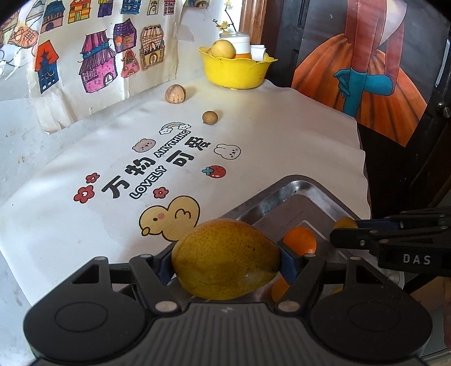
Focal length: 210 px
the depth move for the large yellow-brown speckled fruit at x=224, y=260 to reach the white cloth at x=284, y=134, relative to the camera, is farther
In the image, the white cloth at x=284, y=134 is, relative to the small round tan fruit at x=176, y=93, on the right.
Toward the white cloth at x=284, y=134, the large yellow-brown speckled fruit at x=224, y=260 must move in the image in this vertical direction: up.
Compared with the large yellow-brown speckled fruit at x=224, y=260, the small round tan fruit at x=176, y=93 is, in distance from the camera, farther.
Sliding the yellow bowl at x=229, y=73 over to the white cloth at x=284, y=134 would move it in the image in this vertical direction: down.
